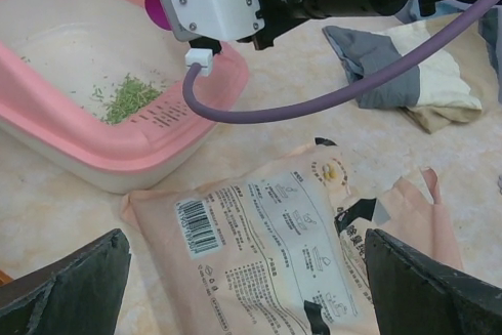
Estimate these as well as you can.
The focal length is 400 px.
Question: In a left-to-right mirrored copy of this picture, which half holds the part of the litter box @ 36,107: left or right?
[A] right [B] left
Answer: A

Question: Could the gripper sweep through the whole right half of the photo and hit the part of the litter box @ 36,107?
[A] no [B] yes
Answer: A

